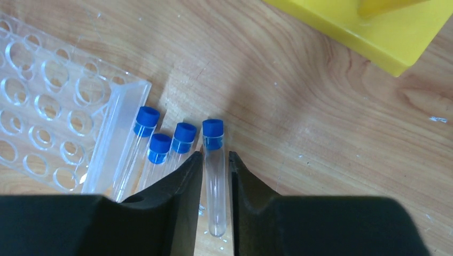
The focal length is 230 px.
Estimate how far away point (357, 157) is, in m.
0.143
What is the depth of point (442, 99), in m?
0.129
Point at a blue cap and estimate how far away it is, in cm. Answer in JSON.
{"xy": [212, 125], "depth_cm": 13.9}
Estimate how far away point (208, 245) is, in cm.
17.4
